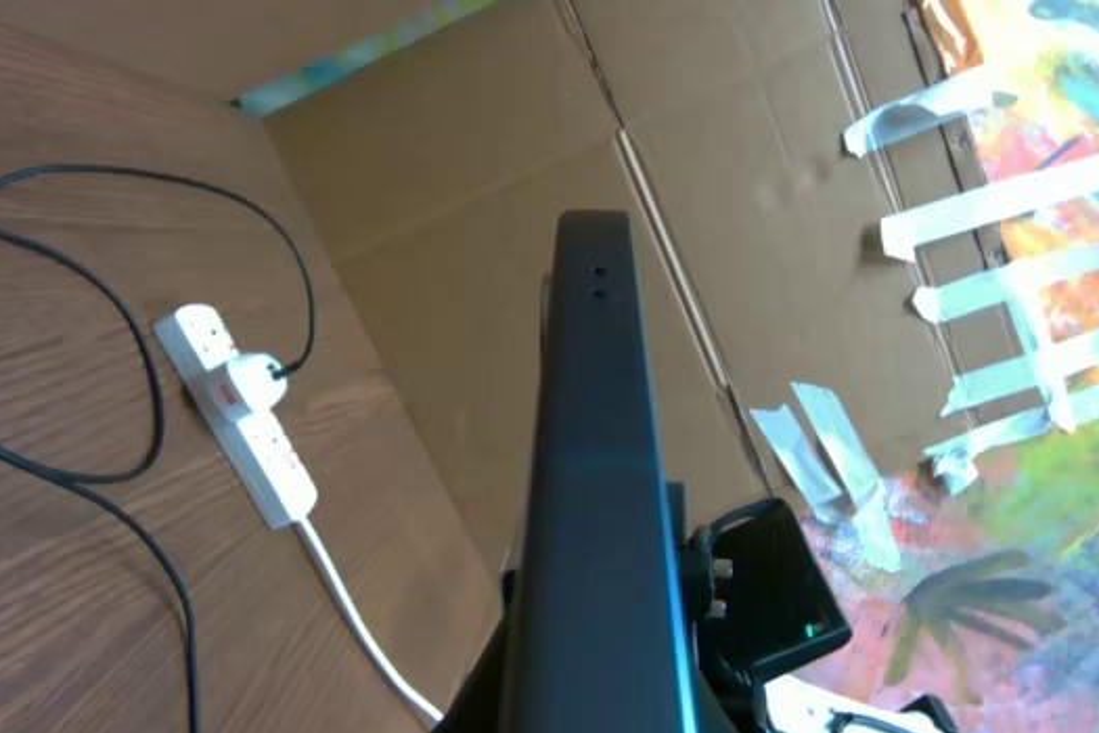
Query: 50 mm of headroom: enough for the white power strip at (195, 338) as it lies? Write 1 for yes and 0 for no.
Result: 1
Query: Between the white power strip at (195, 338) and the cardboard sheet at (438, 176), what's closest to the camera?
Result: the white power strip
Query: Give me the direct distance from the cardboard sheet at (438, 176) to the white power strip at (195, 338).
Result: about 460 mm
